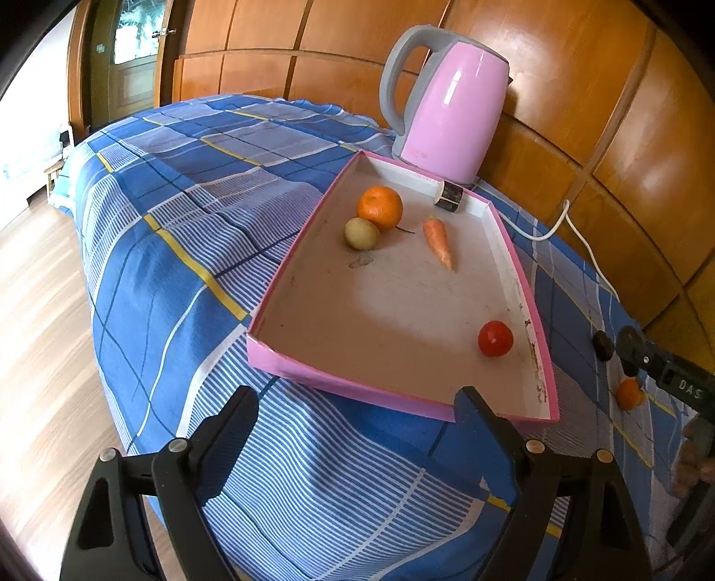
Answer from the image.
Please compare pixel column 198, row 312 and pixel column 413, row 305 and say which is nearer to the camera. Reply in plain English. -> Pixel column 198, row 312 sits closer.
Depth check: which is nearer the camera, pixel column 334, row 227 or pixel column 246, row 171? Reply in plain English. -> Pixel column 334, row 227 is in front.
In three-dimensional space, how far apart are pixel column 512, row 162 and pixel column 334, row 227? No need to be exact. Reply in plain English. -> I get 0.45 m.
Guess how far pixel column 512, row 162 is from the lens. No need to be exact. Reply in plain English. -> It's roughly 0.43 m from the lens.
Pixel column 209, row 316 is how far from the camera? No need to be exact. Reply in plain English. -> Estimated at 0.15 m.
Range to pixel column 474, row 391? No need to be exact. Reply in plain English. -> Roughly 0.10 m.
